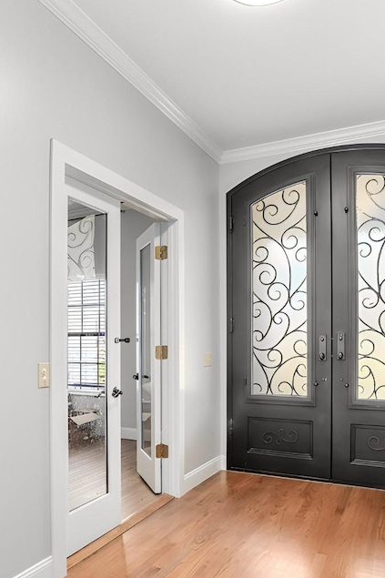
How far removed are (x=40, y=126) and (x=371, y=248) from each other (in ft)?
8.92

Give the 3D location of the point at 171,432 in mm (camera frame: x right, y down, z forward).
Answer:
(-158, 1086, 3682)

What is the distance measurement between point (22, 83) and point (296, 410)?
3.13 m

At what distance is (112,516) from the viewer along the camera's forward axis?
2.94 m

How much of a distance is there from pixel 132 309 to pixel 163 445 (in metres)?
2.67

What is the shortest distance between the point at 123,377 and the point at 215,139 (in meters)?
3.13

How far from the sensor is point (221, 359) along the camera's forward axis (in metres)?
4.53

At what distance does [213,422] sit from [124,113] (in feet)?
8.58

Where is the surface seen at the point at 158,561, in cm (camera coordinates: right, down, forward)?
(-18, 145, 254)

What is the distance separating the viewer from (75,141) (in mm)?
2690

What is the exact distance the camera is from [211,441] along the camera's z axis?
4283 mm

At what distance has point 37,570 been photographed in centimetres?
221

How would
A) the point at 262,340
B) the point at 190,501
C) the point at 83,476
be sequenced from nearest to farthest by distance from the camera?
the point at 83,476, the point at 190,501, the point at 262,340

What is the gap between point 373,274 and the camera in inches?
158

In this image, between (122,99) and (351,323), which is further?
(351,323)

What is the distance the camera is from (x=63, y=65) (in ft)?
8.64

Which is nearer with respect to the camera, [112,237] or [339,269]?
[112,237]

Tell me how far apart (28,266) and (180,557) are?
173 centimetres

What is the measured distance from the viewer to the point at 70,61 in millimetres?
2696

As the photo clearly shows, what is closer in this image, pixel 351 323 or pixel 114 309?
pixel 114 309

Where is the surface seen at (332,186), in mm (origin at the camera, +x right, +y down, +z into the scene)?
(1146, -831, 4196)

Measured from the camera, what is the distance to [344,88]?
356 centimetres

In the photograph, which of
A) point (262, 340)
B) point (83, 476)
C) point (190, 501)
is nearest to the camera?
point (83, 476)
